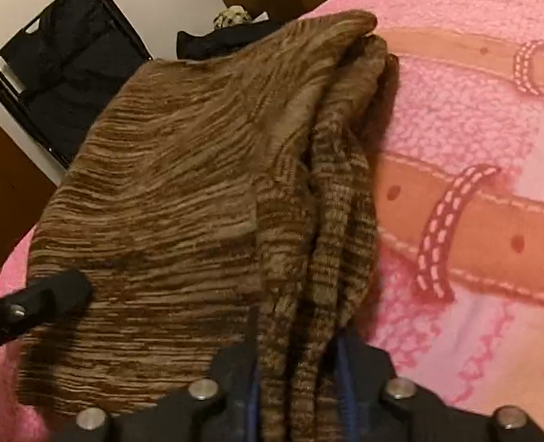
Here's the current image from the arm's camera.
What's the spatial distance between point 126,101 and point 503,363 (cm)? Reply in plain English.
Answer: Estimated: 24.9 centimeters.
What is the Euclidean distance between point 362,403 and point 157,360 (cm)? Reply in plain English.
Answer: I'd say 9.0 centimeters.
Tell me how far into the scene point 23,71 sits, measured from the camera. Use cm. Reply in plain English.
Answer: It's roughly 112.9 centimeters from the lens.
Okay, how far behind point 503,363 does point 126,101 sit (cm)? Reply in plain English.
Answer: 14.4 centimeters more distance.
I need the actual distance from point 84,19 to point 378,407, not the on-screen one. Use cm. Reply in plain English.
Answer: Just about 159.4 centimeters.
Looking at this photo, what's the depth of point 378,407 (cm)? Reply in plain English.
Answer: It's 7.1 centimeters away.
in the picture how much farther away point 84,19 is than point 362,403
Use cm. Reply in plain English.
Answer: Depth difference is 110.5 centimeters.
